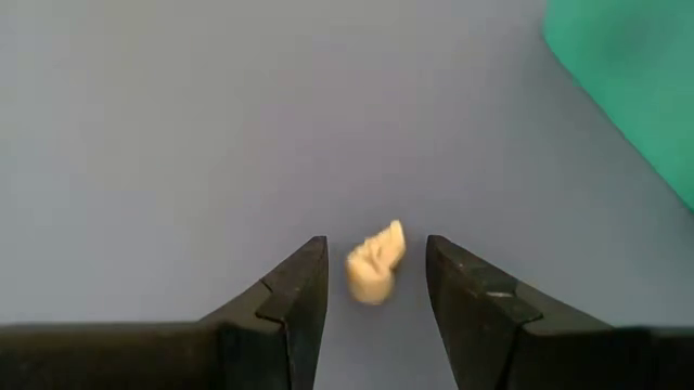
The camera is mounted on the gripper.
[request] Which vertical edge of the frame is not the closest one to the tray at x=635, y=75, left or right?
[reply] left
[request] Which half of a non-mirrored copy of this photo contains the part of the tray at x=635, y=75, right or left?
[reply] right
